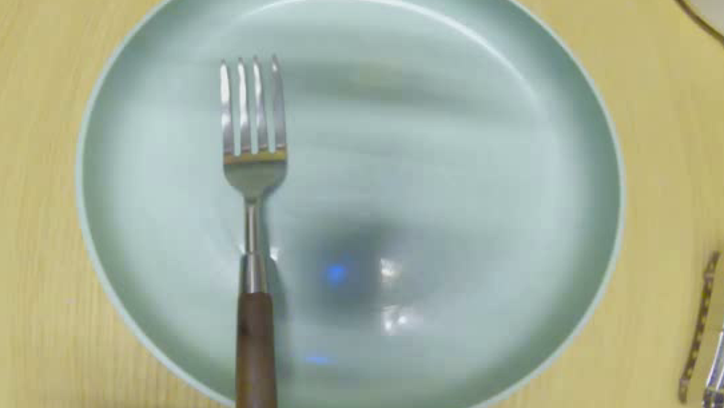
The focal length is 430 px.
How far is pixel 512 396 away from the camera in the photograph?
0.158 m

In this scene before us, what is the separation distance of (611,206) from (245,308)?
0.484 ft

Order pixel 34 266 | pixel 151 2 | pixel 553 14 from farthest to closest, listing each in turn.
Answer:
pixel 553 14
pixel 151 2
pixel 34 266

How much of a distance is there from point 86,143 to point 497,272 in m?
0.163

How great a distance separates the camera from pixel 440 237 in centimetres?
16.4

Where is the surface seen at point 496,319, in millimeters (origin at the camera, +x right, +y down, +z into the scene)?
(54, 49, 156)

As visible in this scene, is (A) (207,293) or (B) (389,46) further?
(B) (389,46)

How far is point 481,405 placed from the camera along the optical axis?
0.415 feet

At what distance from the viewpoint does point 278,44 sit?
0.170 m

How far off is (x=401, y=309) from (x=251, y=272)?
0.196 ft

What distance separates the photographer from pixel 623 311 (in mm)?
175

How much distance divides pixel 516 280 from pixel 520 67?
108mm

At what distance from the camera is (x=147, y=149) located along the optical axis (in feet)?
0.484

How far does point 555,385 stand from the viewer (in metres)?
0.162

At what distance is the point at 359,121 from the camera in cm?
17.0

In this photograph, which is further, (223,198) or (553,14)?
(553,14)

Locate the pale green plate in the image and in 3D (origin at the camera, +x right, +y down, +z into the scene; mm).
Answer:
(466, 26), at (54, -96, 182)

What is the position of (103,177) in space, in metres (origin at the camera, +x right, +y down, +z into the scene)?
(-0.089, -0.013, 0.131)

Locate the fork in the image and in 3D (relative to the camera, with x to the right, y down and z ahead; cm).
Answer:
(253, 199), at (-3.8, -0.2, 14.9)
